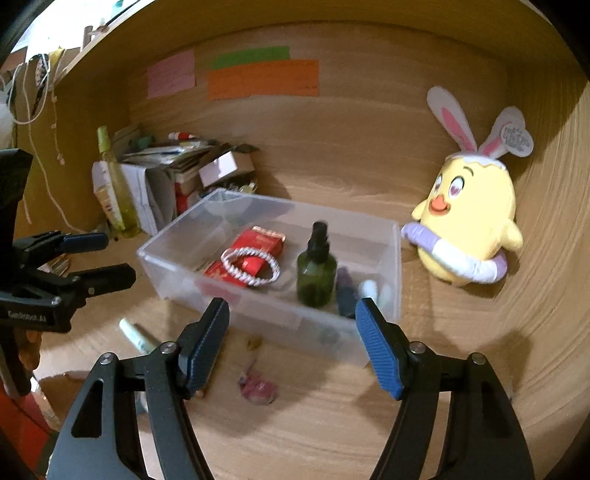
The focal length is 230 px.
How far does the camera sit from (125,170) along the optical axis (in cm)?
30.0

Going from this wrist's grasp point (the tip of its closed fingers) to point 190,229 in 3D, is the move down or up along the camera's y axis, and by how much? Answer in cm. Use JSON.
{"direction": "up", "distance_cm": 5.7}

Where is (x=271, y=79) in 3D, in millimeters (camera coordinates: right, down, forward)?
(-31, -274, 303)

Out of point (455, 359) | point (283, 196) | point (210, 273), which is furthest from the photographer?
point (283, 196)

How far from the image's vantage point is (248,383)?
0.583 ft

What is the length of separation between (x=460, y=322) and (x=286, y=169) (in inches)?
14.47

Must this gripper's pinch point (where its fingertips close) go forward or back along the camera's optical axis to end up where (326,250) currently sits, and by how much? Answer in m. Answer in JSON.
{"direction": "forward", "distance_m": 0.082}

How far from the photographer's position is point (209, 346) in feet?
0.27

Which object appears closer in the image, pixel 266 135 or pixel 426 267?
pixel 426 267

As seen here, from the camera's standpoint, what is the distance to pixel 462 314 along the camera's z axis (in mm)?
224

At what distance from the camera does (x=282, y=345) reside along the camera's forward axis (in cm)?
21.2

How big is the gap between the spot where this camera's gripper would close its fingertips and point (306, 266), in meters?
0.10

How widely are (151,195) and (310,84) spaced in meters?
0.31

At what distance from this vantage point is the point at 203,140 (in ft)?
1.22

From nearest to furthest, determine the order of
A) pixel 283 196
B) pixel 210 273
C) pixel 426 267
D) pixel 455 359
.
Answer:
1. pixel 455 359
2. pixel 210 273
3. pixel 426 267
4. pixel 283 196

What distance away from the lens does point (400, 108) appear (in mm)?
272

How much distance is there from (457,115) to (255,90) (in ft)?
1.06

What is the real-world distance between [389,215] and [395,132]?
0.485ft

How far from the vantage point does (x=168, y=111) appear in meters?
0.38

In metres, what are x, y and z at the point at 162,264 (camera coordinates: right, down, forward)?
(-0.125, 0.018, 0.197)

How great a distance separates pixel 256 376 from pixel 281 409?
40 millimetres

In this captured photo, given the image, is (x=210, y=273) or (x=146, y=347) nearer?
(x=146, y=347)

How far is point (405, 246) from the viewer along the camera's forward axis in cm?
33.7

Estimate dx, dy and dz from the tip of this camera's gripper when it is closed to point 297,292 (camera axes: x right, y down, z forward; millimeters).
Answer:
(6, 16, 123)

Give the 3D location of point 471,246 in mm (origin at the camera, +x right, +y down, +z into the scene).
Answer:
(203, 2, 198)

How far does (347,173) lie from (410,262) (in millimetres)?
178
